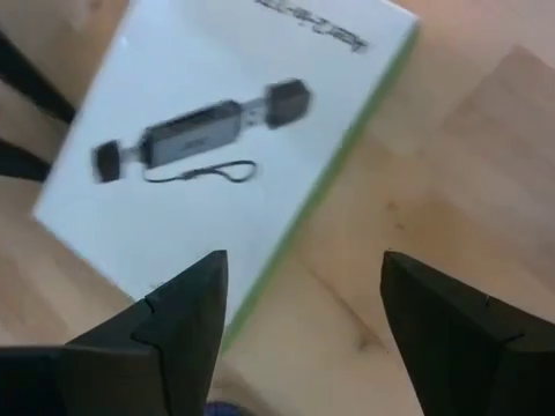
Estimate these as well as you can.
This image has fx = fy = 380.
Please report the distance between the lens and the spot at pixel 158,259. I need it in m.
0.125
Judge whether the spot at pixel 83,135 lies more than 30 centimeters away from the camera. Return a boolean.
false
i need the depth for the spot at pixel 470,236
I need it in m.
0.108
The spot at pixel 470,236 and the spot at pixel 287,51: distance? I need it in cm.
7.5
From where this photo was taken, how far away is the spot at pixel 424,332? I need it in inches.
3.2
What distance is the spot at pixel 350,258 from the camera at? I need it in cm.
11.8
